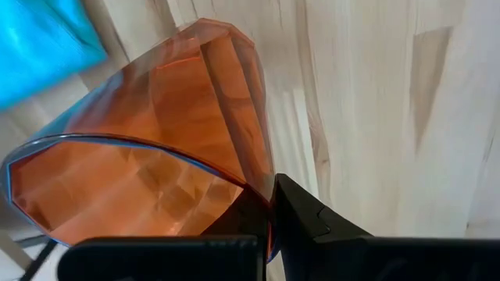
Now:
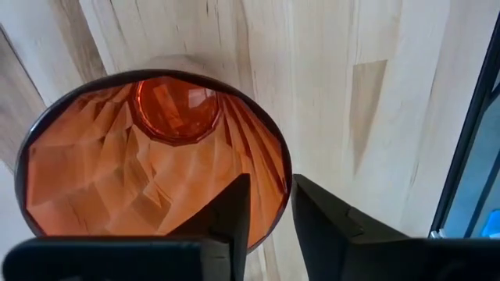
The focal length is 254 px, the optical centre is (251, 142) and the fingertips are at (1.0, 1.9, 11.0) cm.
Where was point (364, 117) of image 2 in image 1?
[426, 89]
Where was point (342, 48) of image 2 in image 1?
[401, 18]
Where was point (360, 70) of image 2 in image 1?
[421, 40]
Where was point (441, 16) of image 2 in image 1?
out of view
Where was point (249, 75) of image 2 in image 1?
[309, 57]
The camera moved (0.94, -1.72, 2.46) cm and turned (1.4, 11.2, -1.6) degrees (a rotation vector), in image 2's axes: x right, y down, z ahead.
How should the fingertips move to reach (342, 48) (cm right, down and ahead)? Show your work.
In image 1: (401, 18)
Lens distortion: small
Without the rotation = (401, 18) rotated by (-1.4, -11.2, 1.6) degrees = (342, 39)
Disparity in y = 39 - 48 = -9 px, too small to triangulate
Depth by eye: about 21.1 cm
Right of the camera = (x - centre x) * depth / focal length = (342 - 251) * 21.1 / 254 = 7.6 cm
Down from the camera = (y - centre y) * depth / focal length = (48 - 142) * 21.1 / 254 = -7.8 cm
Offset = (right, down, depth) - fingertips = (7.6, -7.8, 21.1) - (1.0, 1.9, 11.0) = (6.6, -9.7, 10.1) cm
Would the fingertips close on that exact spot? no
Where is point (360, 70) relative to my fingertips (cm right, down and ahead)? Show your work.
In image 1: (421, 40)
Lens distortion: small
Without the rotation = (421, 40) rotated by (-1.4, -11.2, 1.6) degrees = (358, 61)
Disparity in y = 61 - 70 = -9 px, too small to triangulate
Depth by eye: about 22.6 cm
Right of the camera = (x - centre x) * depth / focal length = (360 - 251) * 22.6 / 254 = 9.7 cm
Down from the camera = (y - centre y) * depth / focal length = (70 - 142) * 22.6 / 254 = -6.4 cm
Offset = (right, down, depth) - fingertips = (9.7, -6.4, 22.6) - (1.0, 1.9, 11.0) = (8.7, -8.3, 11.6) cm
Would the fingertips close on that exact spot? no
